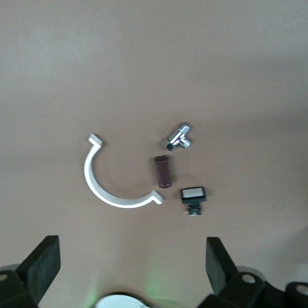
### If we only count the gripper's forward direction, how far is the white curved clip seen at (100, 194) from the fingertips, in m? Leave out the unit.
0.361

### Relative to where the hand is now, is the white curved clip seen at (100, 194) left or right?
left

